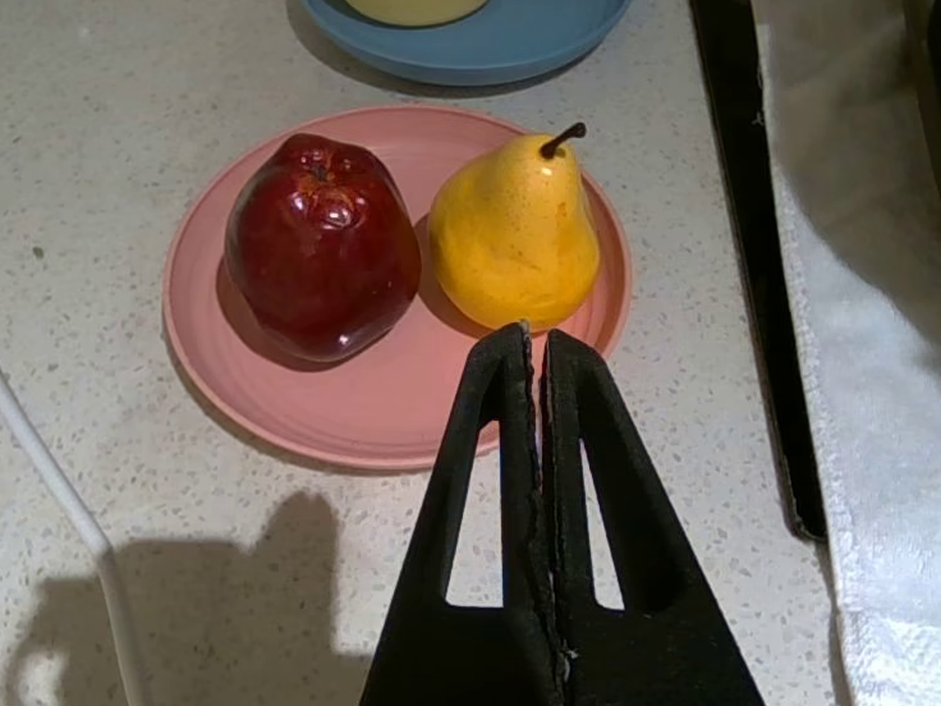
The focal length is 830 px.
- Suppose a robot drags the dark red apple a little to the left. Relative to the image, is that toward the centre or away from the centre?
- Away from the centre.
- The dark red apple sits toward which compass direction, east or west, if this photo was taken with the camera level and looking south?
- East.
